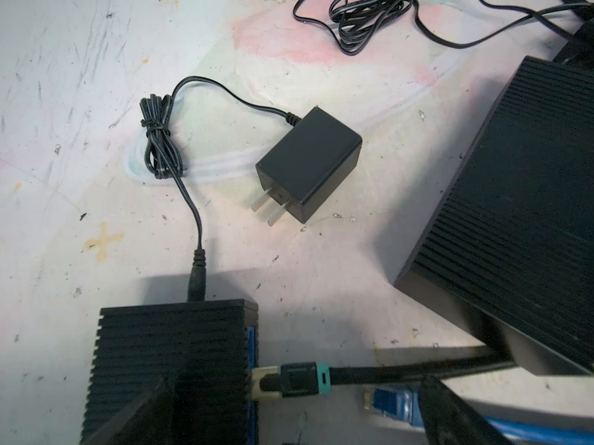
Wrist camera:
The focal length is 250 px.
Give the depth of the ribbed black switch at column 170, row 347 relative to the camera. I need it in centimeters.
10 cm
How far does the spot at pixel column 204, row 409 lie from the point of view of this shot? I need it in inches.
4 in
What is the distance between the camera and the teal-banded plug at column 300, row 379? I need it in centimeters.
10 cm
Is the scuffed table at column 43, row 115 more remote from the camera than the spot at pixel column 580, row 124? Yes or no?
yes
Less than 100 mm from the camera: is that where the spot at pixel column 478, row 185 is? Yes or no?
no
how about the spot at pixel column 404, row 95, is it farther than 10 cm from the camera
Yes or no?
yes
